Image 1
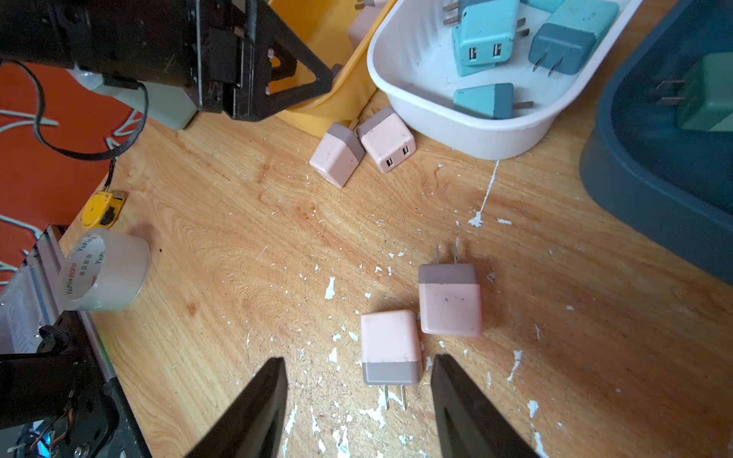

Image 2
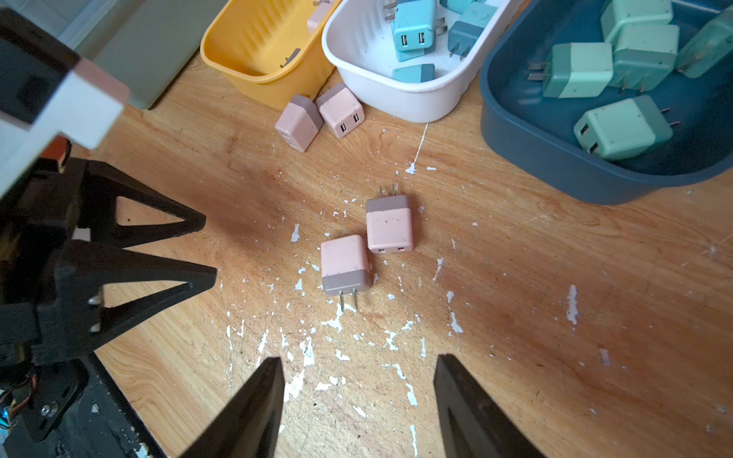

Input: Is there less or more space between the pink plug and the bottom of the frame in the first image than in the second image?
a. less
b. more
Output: b
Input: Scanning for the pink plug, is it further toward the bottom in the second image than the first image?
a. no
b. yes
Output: b
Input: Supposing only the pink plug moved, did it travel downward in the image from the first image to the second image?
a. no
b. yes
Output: b
